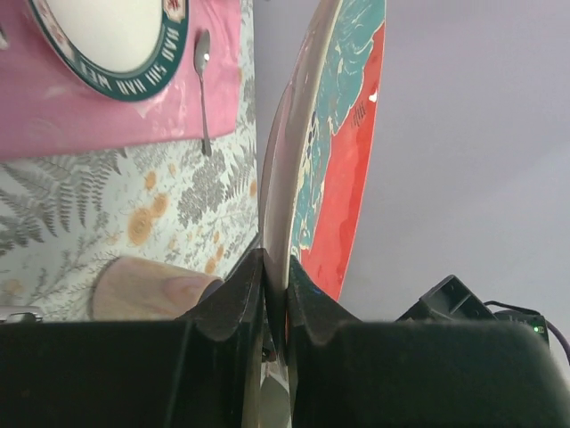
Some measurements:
<question>what depth is the spot at (450, 316) at
In centimeters, please. Number only.</question>
<answer>29.4</answer>
<question>From the viewpoint of this shot, is the spot at (146, 145) under 25 centimetres away?</question>
<answer>No</answer>
<question>Can you tell if the spot at (537, 172) is more than 40 centimetres away from the camera?</question>
<answer>Yes</answer>
